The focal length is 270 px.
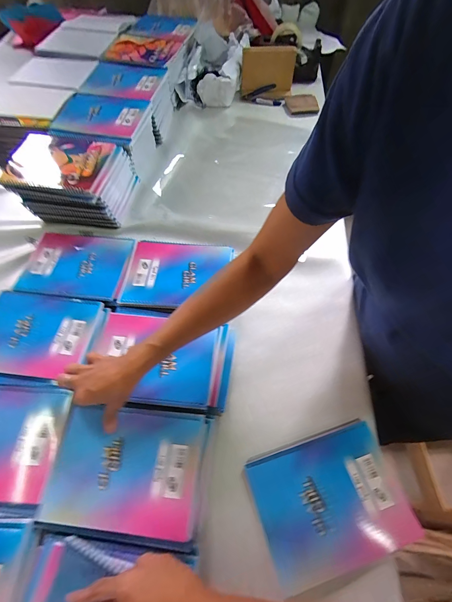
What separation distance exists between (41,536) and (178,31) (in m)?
1.34

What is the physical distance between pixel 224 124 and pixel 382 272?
84.1 centimetres

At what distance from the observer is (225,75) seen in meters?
0.85

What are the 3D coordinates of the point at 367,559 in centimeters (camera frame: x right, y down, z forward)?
(18.0, 32.8, 34.7)

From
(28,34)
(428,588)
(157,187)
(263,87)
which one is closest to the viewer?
(428,588)

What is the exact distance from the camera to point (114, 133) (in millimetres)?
638

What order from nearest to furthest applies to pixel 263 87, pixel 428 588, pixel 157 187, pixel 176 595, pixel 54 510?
1. pixel 176 595
2. pixel 54 510
3. pixel 428 588
4. pixel 157 187
5. pixel 263 87

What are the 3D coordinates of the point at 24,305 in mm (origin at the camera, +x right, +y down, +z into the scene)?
(-374, 9, 507)

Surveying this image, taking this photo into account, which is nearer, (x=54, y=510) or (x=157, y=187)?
(x=54, y=510)

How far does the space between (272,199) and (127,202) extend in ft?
1.15

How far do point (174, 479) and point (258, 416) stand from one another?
151mm

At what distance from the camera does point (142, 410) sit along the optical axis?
41.8 cm

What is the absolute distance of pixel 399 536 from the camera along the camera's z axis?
0.35 metres

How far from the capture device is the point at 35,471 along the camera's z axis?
0.38 meters

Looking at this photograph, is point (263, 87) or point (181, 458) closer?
point (181, 458)

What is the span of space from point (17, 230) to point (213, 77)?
2.341ft

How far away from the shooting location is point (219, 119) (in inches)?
34.88

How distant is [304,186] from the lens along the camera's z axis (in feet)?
0.86

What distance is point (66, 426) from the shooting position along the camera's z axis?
406 millimetres

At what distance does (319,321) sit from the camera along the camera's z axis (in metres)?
0.52

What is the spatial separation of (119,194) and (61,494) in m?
0.57

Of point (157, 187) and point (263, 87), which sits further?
point (263, 87)

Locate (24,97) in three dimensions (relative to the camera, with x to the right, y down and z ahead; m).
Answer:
(-0.559, -0.565, 0.758)
